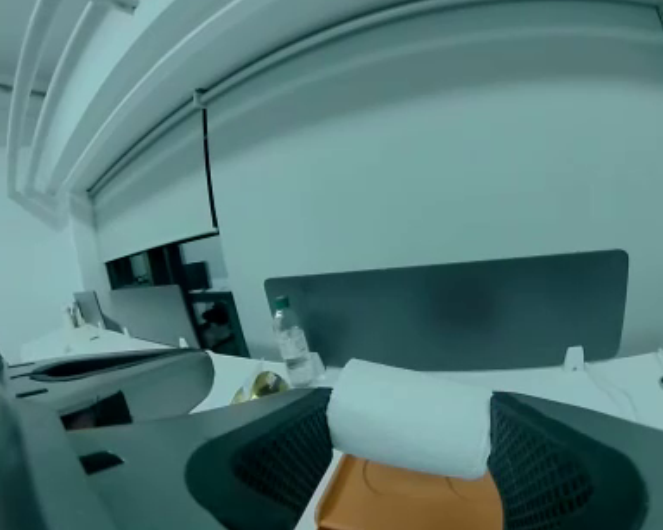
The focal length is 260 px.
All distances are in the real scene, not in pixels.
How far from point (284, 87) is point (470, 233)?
850mm

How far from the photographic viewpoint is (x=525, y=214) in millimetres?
577

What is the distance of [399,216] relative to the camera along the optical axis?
76.7 centimetres

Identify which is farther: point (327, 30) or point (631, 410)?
point (327, 30)

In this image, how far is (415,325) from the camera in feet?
1.74

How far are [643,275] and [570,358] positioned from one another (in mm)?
435

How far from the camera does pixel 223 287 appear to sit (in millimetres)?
2500

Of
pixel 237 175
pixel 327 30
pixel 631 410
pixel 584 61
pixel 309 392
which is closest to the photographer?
pixel 309 392

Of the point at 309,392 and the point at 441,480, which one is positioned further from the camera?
the point at 441,480

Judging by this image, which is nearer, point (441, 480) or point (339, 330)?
point (441, 480)

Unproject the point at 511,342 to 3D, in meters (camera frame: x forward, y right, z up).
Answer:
(0.435, 0.359, -0.164)

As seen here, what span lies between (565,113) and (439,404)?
2.738ft

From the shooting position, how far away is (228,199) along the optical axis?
113.4 cm

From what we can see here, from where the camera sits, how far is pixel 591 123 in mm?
428

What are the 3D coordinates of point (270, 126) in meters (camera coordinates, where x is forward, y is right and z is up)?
(0.955, -0.250, 0.515)

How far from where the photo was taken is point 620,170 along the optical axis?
40.7cm

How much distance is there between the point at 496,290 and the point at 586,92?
647mm

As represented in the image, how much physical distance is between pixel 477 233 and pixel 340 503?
2.260 ft

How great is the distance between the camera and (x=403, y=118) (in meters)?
0.70

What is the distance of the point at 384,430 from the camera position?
8.2 centimetres

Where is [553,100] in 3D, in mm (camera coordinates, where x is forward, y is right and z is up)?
(472, 570, 466)

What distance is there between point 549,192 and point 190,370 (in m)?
0.81

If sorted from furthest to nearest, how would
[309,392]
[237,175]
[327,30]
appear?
[237,175] → [327,30] → [309,392]
